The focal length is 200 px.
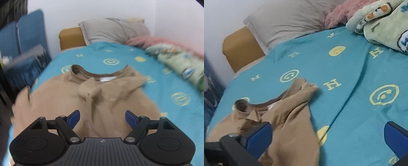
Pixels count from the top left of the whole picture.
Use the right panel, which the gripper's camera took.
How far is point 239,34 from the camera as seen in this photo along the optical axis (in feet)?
3.729

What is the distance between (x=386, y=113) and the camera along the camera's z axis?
0.389m

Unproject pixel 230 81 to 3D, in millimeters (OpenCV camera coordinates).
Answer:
(-381, -5, 967)

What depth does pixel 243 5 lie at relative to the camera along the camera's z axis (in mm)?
1156

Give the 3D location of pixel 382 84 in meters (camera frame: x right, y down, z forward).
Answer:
(0.188, 0.005, 0.469)

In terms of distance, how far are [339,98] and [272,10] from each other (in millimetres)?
740

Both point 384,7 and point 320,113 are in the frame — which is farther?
point 384,7

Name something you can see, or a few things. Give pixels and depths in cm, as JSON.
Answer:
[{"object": "sheet", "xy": [406, 82], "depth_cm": 42.4}]

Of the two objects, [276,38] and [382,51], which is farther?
[276,38]

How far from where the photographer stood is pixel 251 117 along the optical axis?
1.727 feet

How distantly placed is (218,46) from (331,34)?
788 millimetres

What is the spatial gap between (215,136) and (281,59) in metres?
0.463

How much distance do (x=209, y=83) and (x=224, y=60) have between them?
222 mm

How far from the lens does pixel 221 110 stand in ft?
2.405

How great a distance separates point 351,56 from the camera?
2.111ft

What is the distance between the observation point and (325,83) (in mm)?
573

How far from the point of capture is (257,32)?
1.053 meters
